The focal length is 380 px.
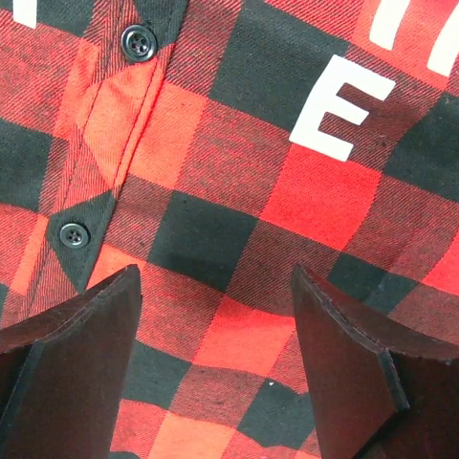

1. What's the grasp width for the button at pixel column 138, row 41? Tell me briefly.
Probably around 0.5 inches.
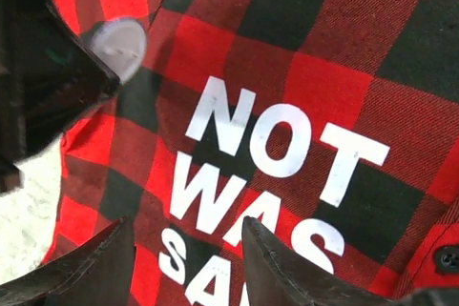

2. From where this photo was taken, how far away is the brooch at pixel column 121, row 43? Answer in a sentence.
It's 7.9 inches away.
